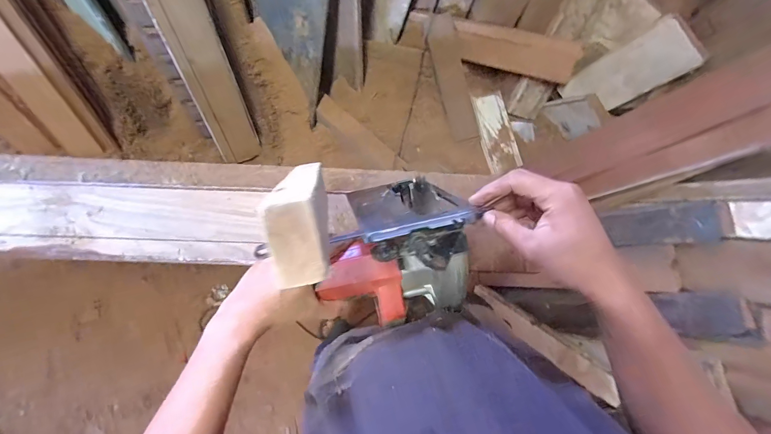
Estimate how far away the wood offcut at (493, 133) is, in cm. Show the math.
Edges: (483, 95), (507, 171)
Actual size ≈ 30.5 cm
Size in pixels = sqrt((507 - 483)^2 + (171 - 95)^2) = 80 px
Focal length ≈ 350 px
Depth = focal length * actual size / size in pixels = 350 * 30.5 / 80 = 133.4 cm
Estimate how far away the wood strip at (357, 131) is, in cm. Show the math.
Edges: (318, 105), (394, 168)
Actual size ≈ 36.2 cm
Size in pixels = sqrt((394 - 318)^2 + (168 - 105)^2) = 99 px
Depth = focal length * actual size / size in pixels = 350 * 36.2 / 99 = 128.0 cm
